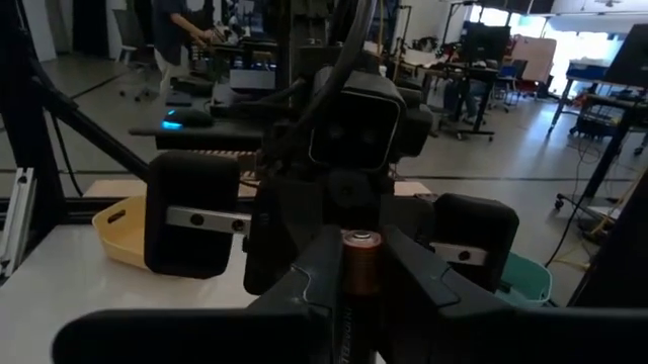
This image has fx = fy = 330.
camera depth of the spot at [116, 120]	3.2 m
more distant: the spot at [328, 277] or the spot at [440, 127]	The spot at [440, 127]
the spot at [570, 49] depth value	5.1 m
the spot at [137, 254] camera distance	0.4 m
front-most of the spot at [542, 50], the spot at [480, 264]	The spot at [480, 264]
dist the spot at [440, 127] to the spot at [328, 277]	5.0 m
